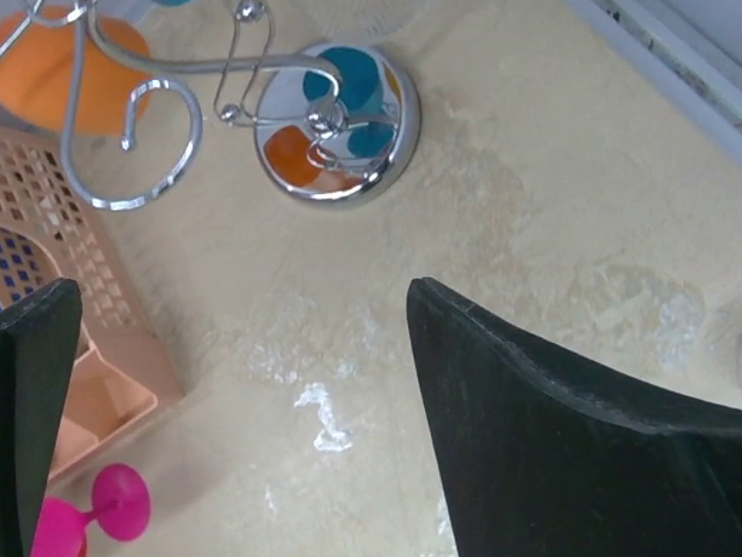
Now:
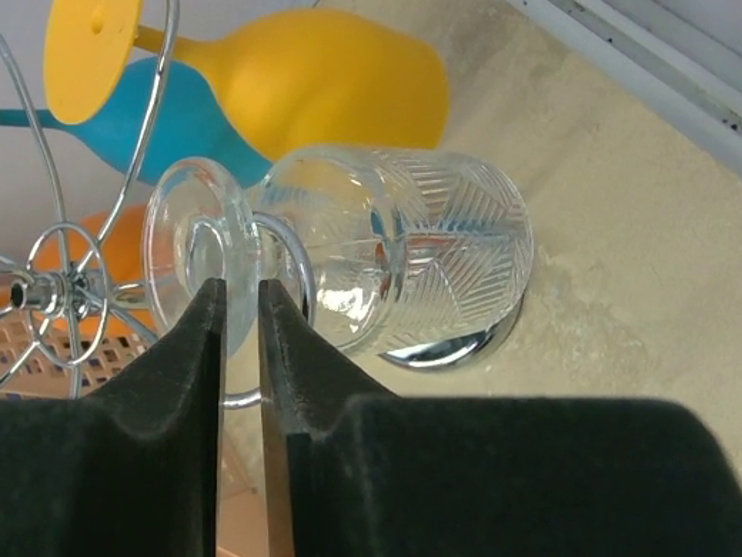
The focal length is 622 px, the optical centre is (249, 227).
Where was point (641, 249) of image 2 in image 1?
[528, 103]
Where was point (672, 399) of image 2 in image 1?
[538, 225]
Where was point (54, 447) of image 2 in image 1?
on the gripper
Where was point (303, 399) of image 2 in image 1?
on the gripper
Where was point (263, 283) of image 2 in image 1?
moved
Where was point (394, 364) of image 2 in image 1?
[305, 208]
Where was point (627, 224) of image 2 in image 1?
[518, 83]
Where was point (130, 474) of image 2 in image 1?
on the gripper
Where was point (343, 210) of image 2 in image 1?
out of view
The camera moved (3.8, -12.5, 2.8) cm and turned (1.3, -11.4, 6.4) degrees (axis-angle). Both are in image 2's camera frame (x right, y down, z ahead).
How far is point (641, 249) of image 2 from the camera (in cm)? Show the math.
Same point in image 1: (528, 103)
Lens distortion: small
Corrected for the turn = (528, 103) rotated by (-1.3, 11.4, -6.4) degrees = (674, 63)
Parallax in y = 63 - 249 = -186 px
Pixels from centre = 63 - 227 = -164 px
Depth = (focal length * move down - pixels from centre * move ahead) / parallax = (622 * (-12.5) - (-164) * 2.8) / (-186) = (-7775 - (-459.2)) / (-186) = -7315.8 / (-186) = 39.3 cm
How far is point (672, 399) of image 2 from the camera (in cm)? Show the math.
Same point in image 1: (538, 225)
Lens distortion: small
Corrected for the turn = (538, 225) rotated by (-1.3, 11.4, -6.4) degrees = (704, 196)
Parallax in y = 196 - 399 = -203 px
Pixels from centre = 196 - 227 = -31 px
Depth = (focal length * move down - pixels from centre * move ahead) / parallax = (622 * (-12.5) - (-31) * 2.8) / (-203) = (-7775 - (-86.8)) / (-203) = -7688.2 / (-203) = 37.9 cm
